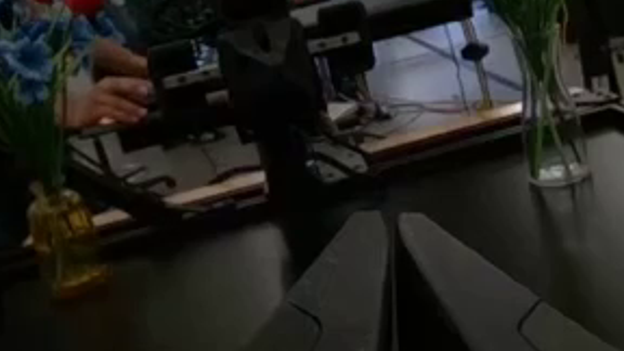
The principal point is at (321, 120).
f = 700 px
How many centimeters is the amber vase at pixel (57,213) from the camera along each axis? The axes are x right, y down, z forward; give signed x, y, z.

[-26.1, 9.3, 67.7]

